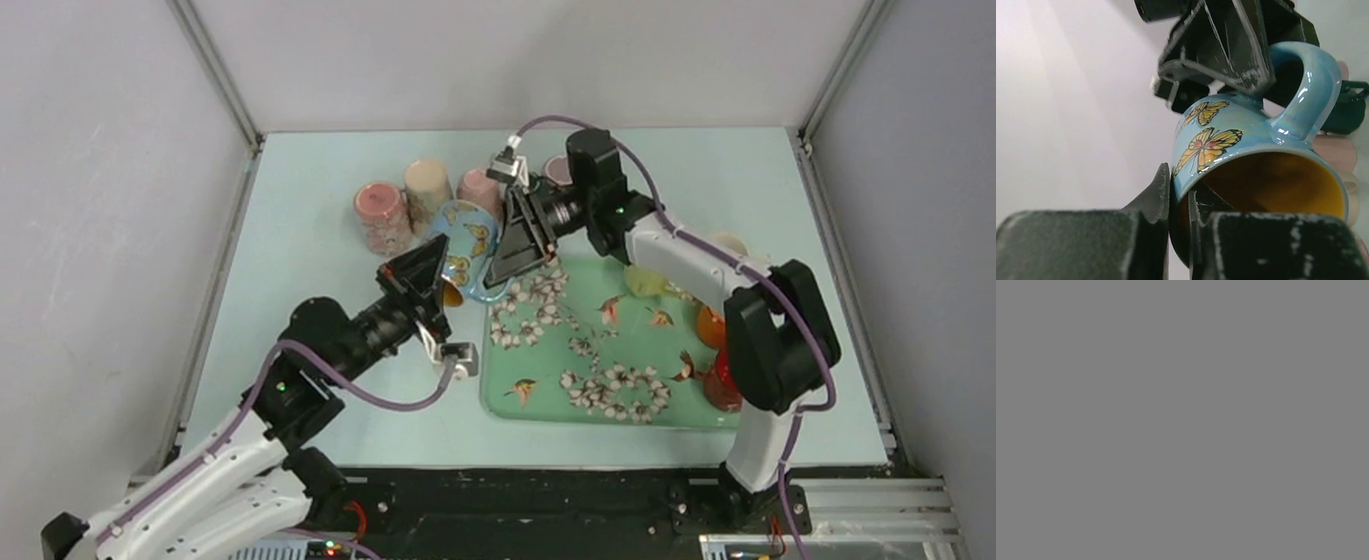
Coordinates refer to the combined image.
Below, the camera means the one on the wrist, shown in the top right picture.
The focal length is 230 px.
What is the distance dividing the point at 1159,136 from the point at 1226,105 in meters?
0.528

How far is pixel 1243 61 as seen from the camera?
0.129m

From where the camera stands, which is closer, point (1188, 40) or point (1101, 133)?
point (1188, 40)

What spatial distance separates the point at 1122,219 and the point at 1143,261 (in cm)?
1.0

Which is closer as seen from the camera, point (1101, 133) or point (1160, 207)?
point (1160, 207)

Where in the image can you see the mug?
(1252,157)

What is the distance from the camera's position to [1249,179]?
0.157 m

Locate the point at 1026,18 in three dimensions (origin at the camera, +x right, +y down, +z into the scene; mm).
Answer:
(-439, -343, 628)

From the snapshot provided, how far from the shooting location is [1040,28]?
0.631 m

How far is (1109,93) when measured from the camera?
64.4cm

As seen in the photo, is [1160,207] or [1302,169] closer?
[1160,207]

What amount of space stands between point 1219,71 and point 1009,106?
2.309 feet

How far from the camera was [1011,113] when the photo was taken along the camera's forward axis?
0.630m

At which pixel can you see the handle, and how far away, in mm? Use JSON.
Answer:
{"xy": [1305, 87], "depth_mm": 99}

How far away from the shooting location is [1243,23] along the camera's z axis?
0.131 metres

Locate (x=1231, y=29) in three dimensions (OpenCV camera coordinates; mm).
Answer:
(30, -72, 145)

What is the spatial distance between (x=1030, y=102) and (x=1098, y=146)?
0.223m

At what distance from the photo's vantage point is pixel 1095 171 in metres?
0.647

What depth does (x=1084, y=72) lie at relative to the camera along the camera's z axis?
0.639 metres
